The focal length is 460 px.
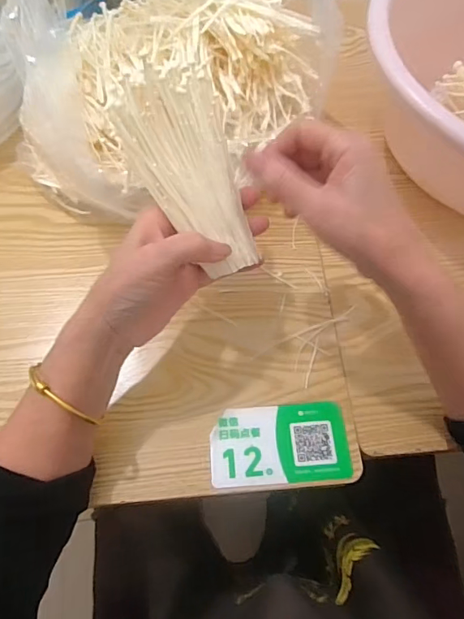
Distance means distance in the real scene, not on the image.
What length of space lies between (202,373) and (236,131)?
0.233m

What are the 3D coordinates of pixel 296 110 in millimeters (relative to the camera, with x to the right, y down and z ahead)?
(62, -192, 443)

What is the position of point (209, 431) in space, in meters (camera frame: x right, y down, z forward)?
(-0.018, 0.098, 0.368)

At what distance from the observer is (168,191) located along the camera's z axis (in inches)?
12.37

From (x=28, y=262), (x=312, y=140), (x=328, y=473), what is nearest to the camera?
(x=312, y=140)

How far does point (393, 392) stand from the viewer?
15.32 inches

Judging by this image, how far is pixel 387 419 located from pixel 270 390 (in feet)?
0.324

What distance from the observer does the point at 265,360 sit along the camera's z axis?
396mm

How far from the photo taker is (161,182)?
31.2 cm

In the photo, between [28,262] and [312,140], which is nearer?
[312,140]

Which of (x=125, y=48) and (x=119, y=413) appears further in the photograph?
(x=125, y=48)

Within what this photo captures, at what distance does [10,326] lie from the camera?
1.354ft

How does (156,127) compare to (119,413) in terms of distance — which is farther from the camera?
(119,413)

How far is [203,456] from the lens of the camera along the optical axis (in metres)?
0.360

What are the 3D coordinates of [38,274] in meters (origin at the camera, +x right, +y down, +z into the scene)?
(-0.183, -0.033, 0.435)

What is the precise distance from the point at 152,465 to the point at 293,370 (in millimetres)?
138

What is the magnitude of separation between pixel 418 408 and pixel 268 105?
0.998ft

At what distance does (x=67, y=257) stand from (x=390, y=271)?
0.997 feet

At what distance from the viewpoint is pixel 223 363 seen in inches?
15.50

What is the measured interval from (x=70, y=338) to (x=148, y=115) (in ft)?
0.502

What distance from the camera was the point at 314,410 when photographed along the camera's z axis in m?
0.379

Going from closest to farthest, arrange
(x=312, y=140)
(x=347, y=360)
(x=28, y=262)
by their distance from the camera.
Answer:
(x=312, y=140), (x=347, y=360), (x=28, y=262)

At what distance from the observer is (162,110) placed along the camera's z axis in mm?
302
